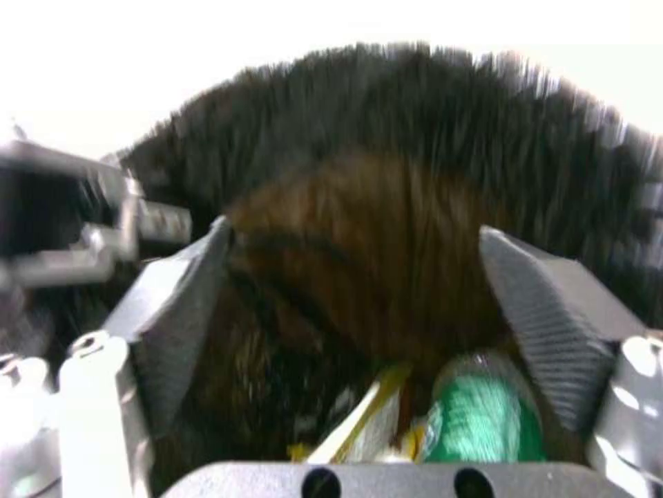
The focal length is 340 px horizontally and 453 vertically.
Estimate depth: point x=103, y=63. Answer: ~33.6 cm
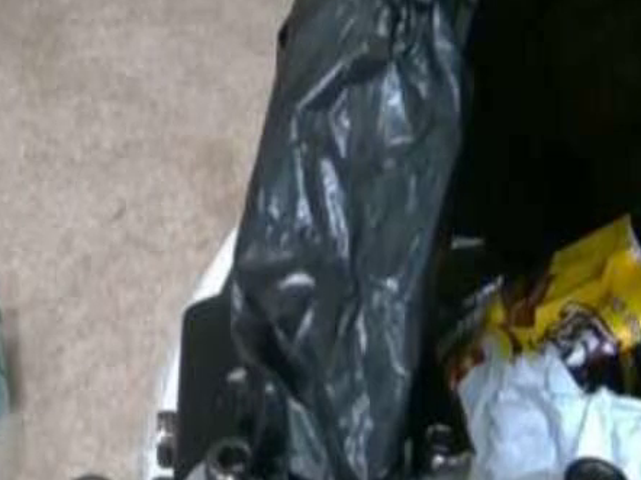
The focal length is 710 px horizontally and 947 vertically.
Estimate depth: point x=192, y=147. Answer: ~67.4 cm
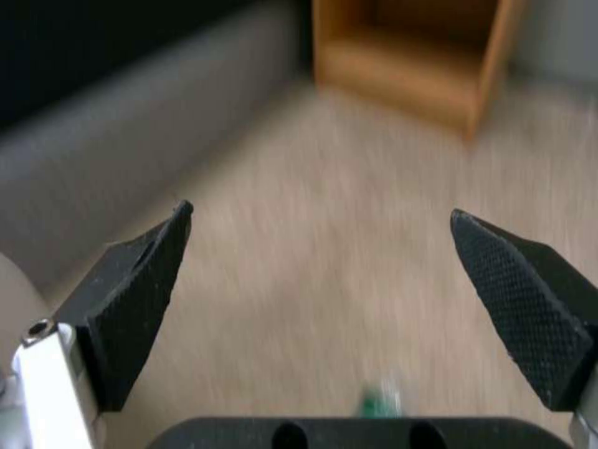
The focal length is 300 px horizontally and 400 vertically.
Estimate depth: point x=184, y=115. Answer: ~55.7 cm
